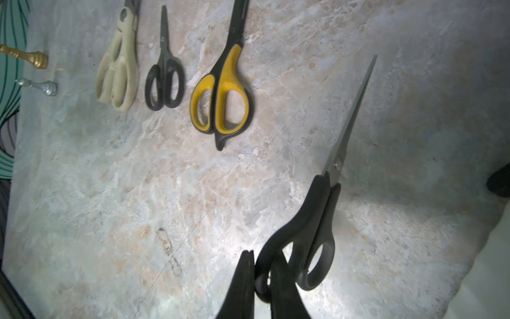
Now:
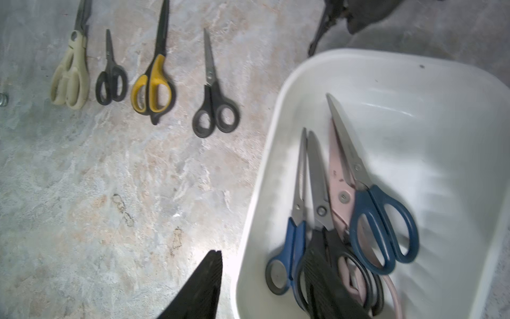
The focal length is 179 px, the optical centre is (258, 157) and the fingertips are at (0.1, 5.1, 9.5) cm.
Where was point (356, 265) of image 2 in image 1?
out of view
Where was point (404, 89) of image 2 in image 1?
out of view
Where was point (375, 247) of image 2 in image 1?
out of view
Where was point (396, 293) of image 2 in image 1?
out of view
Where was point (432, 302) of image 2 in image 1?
out of view
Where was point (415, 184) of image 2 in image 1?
out of view
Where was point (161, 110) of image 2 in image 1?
[231, 132]
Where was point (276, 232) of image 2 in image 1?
out of view
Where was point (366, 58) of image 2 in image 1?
out of view
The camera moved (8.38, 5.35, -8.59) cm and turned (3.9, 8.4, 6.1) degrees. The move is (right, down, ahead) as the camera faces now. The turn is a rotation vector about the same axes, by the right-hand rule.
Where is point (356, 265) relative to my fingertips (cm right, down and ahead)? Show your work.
Match in image 1: out of view, so can't triangulate
Depth: about 16.8 cm
Right of the camera: about 9.2 cm
Down from the camera: about 9.4 cm
Offset = (right, down, depth) - fingertips = (9.2, 9.4, 16.8) - (0.1, 5.1, 9.5) = (9.1, 4.3, 7.3) cm
Between the fingers? no
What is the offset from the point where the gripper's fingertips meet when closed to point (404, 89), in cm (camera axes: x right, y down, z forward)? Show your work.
Match in image 1: out of view, so can't triangulate
Depth: about 15.0 cm
Right of the camera: about 12.2 cm
Down from the camera: about -5.2 cm
Offset = (right, down, depth) - fingertips = (12.2, -5.2, 15.0) - (0.1, 5.1, 9.5) = (12.1, -10.3, 5.5) cm
Between the fingers? no
